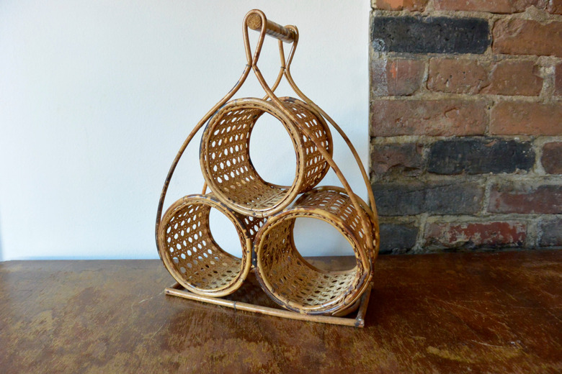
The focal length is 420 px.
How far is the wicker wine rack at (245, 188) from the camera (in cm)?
58.4
